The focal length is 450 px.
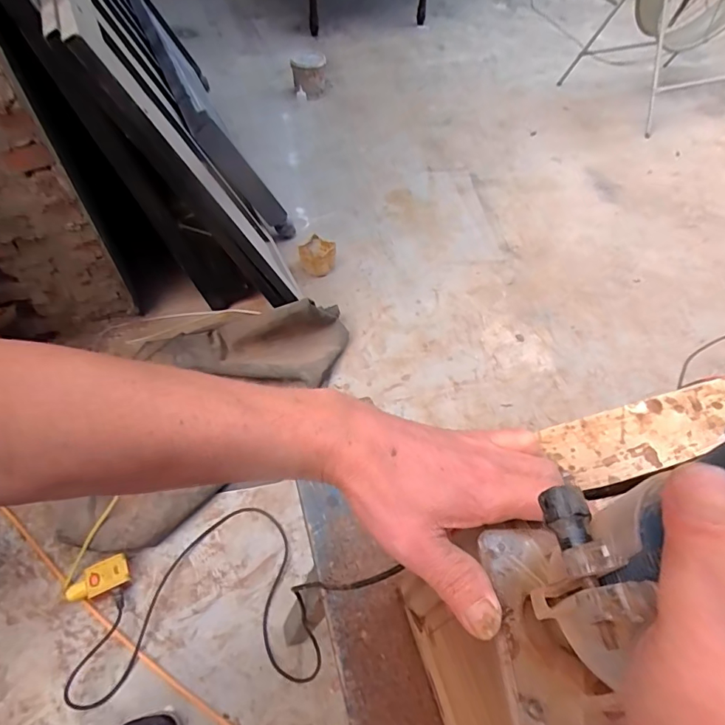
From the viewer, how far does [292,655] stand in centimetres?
92.5

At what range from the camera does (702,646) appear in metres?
0.12

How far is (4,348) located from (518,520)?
0.28 metres

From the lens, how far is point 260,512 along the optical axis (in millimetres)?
1095

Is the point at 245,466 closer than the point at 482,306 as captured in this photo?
Yes

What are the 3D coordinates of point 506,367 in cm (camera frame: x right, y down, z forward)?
(45.2, 1.5, 142.2)

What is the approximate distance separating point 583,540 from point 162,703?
3.314 feet

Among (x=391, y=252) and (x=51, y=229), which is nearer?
(x=51, y=229)

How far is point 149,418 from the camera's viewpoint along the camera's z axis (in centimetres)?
22.9

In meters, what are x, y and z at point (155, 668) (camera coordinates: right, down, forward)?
(-0.408, 0.603, 0.894)

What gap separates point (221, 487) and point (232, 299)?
63.3 centimetres

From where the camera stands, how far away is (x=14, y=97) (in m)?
0.86

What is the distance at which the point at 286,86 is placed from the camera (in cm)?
251.4

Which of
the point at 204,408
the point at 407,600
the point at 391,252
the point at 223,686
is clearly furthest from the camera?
the point at 391,252

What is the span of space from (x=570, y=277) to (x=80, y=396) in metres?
1.82

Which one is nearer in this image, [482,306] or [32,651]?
[32,651]

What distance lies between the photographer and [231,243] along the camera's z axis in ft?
4.03

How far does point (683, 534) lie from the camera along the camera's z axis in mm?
120

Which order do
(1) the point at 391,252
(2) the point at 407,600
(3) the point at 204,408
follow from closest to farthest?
(3) the point at 204,408, (2) the point at 407,600, (1) the point at 391,252

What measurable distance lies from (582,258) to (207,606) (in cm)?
174.4

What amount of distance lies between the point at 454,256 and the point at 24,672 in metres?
1.64

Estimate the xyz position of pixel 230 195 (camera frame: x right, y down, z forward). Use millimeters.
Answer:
(-392, -497, 1349)

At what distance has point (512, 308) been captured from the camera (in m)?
1.55
